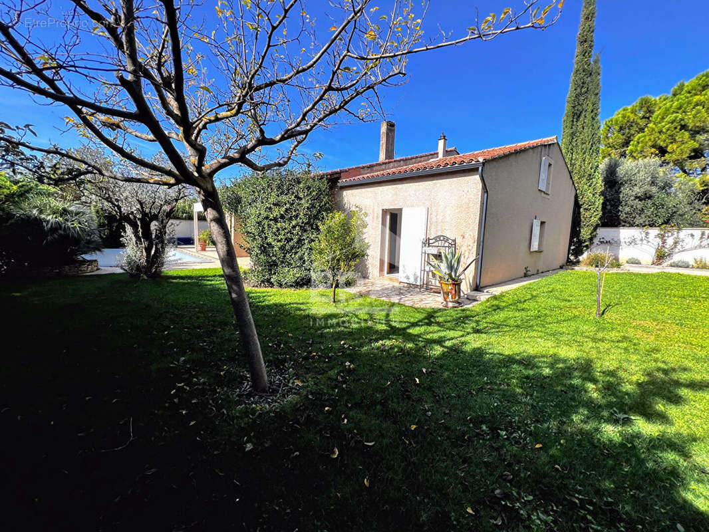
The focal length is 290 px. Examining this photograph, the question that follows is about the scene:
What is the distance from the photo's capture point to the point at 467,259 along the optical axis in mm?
8320

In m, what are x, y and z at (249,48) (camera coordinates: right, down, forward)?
(-1.01, -2.09, 2.74)

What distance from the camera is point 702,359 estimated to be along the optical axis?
14.0 feet

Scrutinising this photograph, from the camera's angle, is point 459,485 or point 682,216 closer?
point 459,485

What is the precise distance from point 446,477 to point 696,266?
781 inches

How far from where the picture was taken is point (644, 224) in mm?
16984

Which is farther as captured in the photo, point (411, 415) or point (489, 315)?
point (489, 315)

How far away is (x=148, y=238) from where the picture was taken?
30.5ft

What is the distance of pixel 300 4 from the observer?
2.58 metres

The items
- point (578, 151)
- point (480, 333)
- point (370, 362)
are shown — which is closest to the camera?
point (370, 362)

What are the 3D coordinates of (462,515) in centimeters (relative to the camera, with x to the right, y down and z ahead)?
(73, 168, 192)

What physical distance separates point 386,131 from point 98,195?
41.7 ft

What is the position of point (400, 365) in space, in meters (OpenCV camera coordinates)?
(0.65, 1.39, 4.00)

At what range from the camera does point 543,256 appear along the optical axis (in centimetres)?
1255

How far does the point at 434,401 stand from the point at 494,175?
7347 millimetres

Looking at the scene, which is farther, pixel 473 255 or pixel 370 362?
pixel 473 255

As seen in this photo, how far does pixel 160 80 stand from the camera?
2.54 meters

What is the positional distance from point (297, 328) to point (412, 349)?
6.97 feet

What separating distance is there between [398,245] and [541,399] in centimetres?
859

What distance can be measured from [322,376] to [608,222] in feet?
74.9

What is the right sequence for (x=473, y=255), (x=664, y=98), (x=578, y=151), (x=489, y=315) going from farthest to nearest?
(x=664, y=98), (x=578, y=151), (x=473, y=255), (x=489, y=315)

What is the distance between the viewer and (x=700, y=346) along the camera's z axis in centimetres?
474

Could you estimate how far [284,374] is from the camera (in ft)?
12.2
